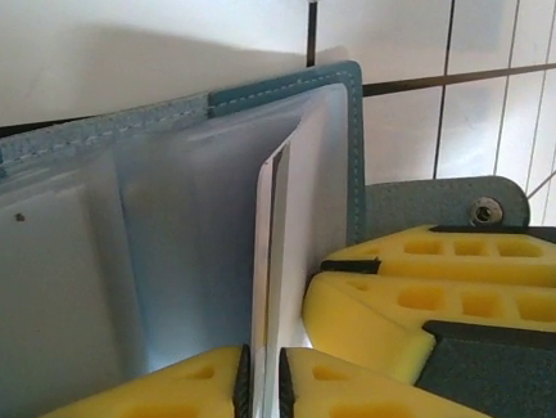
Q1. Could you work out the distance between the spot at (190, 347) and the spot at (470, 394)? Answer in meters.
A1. That's roughly 0.056 meters.

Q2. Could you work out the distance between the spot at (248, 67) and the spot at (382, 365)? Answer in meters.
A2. That's roughly 0.071 meters.

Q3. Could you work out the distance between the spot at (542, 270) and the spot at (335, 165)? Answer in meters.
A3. That's roughly 0.057 meters.

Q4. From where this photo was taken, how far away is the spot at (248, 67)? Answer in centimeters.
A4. The depth is 11.2 centimeters.

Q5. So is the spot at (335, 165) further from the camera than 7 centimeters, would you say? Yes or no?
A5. Yes.

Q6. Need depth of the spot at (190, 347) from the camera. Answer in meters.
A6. 0.100 meters, roughly.

